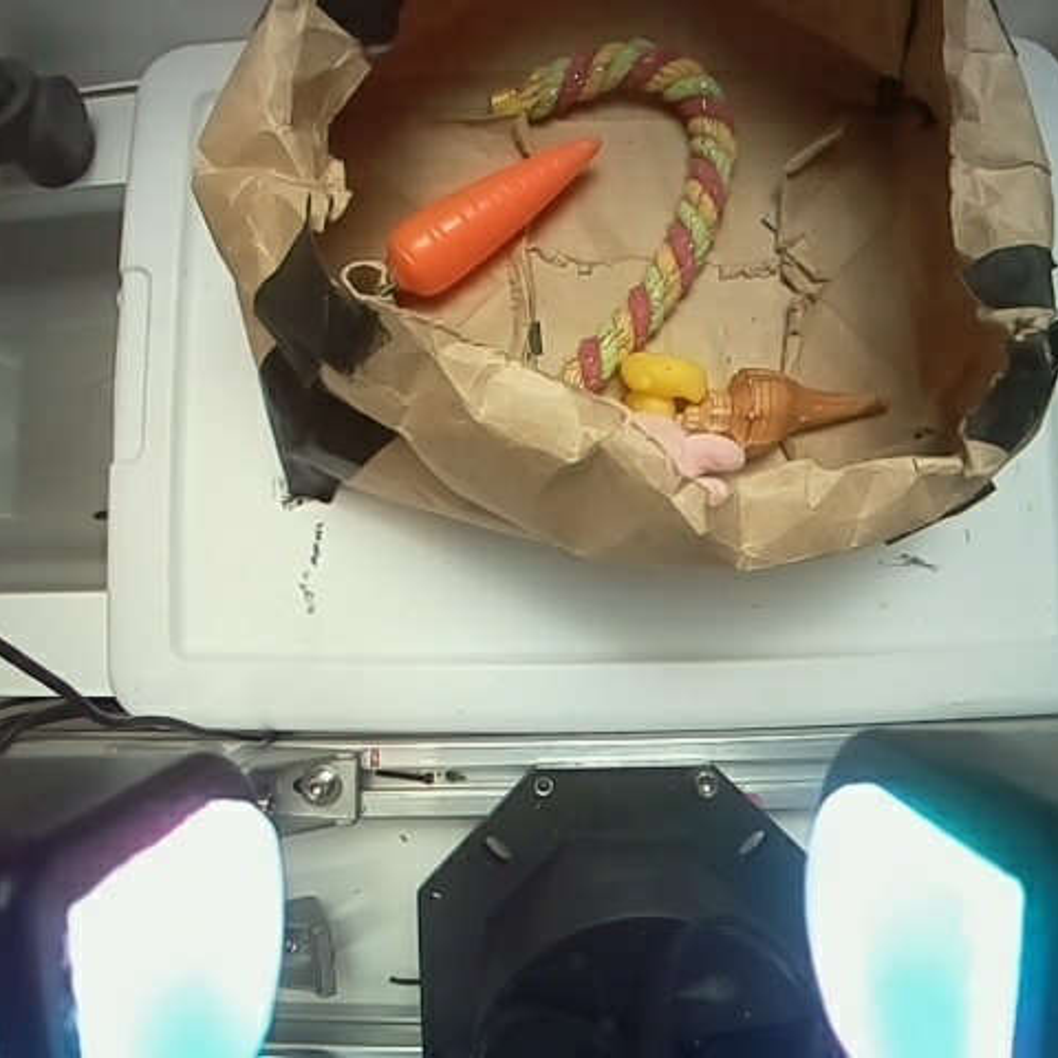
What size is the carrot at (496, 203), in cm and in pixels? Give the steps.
Actual span ≈ 9.7 cm
Edges: (395, 276), (590, 137)
Span in the image = √((590 - 395)² + (276 - 137)²) = 239 px
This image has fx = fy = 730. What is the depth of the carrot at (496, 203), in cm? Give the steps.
Distance from the camera = focal length · actual span / span in the image = 730 · 9.7 / 239 = 29.6 cm
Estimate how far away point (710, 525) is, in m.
0.17
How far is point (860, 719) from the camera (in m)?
0.29
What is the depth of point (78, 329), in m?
0.31
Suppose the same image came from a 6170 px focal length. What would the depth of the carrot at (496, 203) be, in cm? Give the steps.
Distance from the camera = focal length · actual span / span in the image = 6170 · 9.7 / 239 = 250.4 cm
